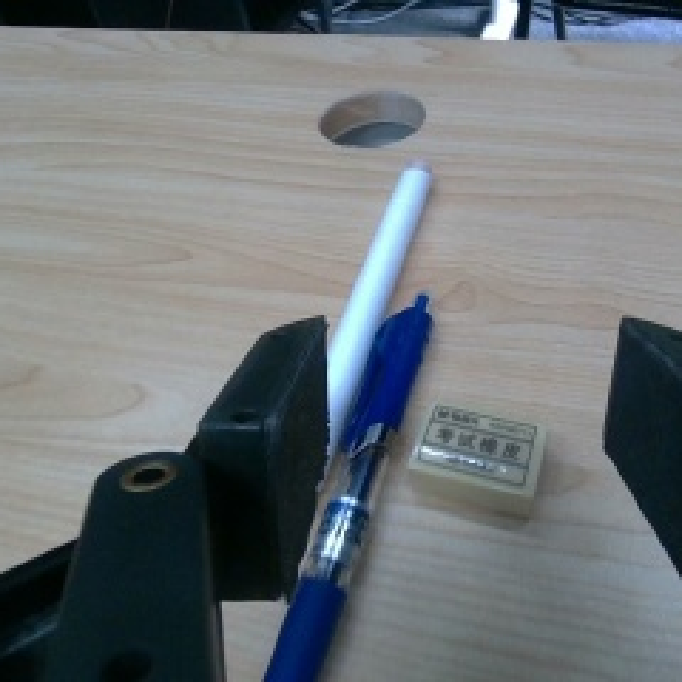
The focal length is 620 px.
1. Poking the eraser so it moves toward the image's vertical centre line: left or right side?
Right.
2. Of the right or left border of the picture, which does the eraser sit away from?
Left.
